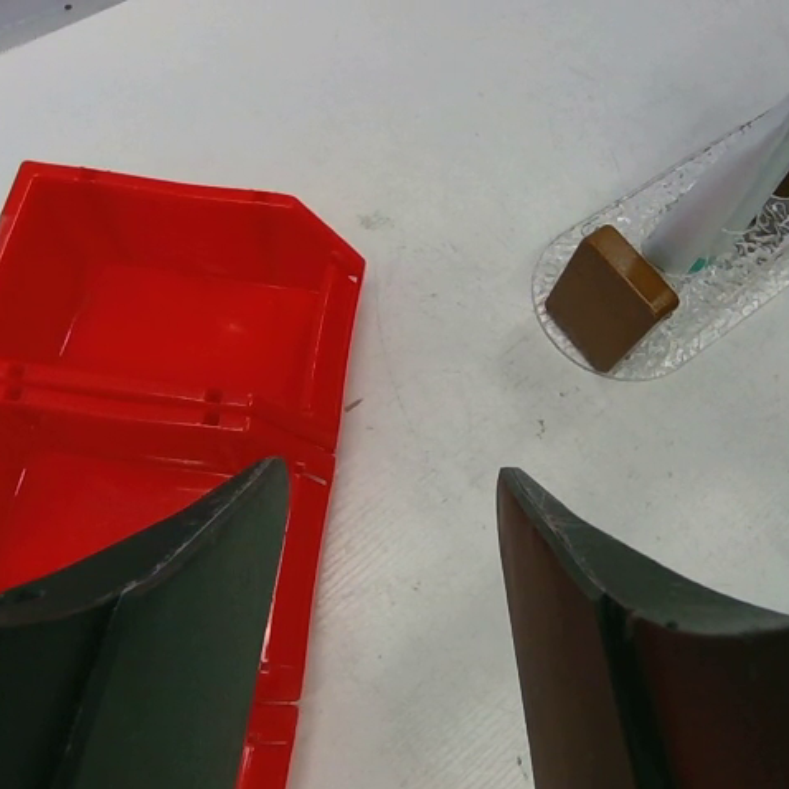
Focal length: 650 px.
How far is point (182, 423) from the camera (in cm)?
28.8
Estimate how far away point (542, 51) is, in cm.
49.8
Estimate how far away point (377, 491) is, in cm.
36.7
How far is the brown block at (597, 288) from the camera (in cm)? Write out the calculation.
Real span ≈ 5.8 cm
Opposite edges: (571, 260), (643, 337)
Span in the image = √((643 − 571)² + (337 − 260)²) = 105 px
Depth = focal length × real span / span in the image = 650 × 5.8 / 105 = 35.9 cm
